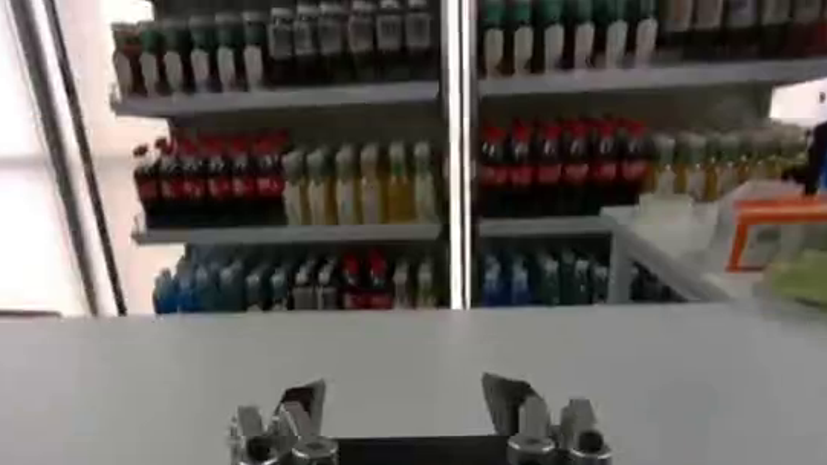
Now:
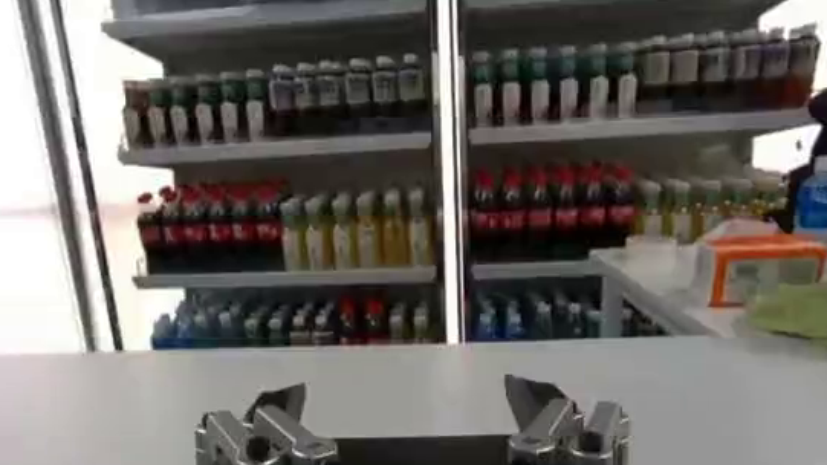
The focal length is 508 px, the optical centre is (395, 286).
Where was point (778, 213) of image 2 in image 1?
[801, 172]
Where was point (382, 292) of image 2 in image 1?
[386, 249]
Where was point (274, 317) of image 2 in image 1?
[276, 273]
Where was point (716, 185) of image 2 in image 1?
[733, 141]
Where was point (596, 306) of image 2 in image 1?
[604, 263]
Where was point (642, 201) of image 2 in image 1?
[656, 156]
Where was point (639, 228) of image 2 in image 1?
[651, 185]
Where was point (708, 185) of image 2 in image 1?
[725, 141]
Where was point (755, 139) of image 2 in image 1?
[776, 91]
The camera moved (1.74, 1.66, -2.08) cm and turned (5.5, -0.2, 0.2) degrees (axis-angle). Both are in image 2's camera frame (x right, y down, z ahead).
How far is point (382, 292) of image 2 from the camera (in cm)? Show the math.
Match in image 1: (386, 249)
Lens distortion: small
With the camera's turn undone = (386, 249) rotated by (-5.5, 0.2, -0.2) degrees = (388, 298)
Disparity in x = 388 - 382 = 6 px, too small to triangulate
Depth ≈ 154.7 cm
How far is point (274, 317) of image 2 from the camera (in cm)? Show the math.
Match in image 1: (276, 273)
Lens distortion: small
With the camera's turn undone = (276, 273) rotated by (-5.5, 0.2, -0.2) degrees = (278, 322)
Disparity in y = 322 - 317 = 5 px, too small to triangulate
Depth ≈ 152.0 cm
